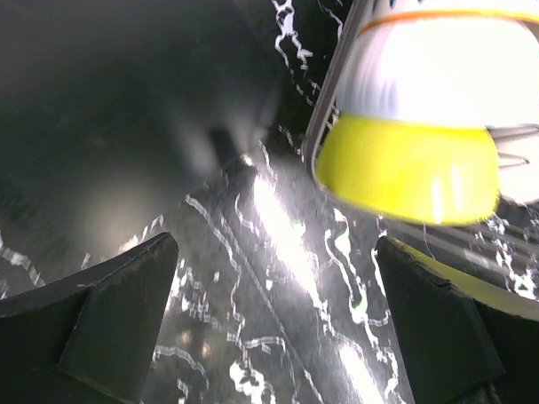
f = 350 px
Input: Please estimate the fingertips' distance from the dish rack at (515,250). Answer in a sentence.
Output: The gap from the gripper tips to the dish rack is around 14.1 inches.
